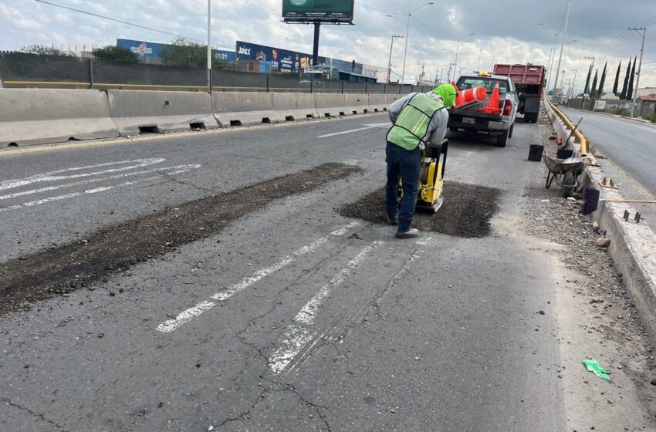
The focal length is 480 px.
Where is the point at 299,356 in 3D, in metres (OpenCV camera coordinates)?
(-0.18, 0.89, 3.04)

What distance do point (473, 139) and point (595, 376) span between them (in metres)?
13.0

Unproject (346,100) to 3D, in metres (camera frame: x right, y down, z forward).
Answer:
(0.92, -5.60, 23.23)

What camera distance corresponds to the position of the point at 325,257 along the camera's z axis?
472 centimetres

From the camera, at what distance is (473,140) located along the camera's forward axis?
49.4ft

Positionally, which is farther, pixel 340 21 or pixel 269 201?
pixel 340 21

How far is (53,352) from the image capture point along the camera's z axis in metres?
2.88

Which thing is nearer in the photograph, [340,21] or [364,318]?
[364,318]

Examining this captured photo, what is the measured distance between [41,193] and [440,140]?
4.93 metres

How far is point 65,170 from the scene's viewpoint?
7152 millimetres

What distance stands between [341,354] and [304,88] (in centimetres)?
2043

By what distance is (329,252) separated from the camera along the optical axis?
15.9ft

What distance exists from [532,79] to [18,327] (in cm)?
2839

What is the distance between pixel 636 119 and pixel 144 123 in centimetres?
4949

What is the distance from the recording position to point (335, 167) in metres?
9.16

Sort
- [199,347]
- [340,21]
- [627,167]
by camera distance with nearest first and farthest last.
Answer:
[199,347]
[627,167]
[340,21]

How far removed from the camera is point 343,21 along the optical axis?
60938mm

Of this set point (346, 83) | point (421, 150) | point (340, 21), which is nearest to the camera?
point (421, 150)

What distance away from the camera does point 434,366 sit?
3.04 metres

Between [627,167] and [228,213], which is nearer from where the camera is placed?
[228,213]

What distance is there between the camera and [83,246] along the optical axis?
176 inches

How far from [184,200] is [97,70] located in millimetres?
7632

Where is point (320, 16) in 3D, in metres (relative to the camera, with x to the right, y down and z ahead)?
(-0.93, -25.25, 60.56)
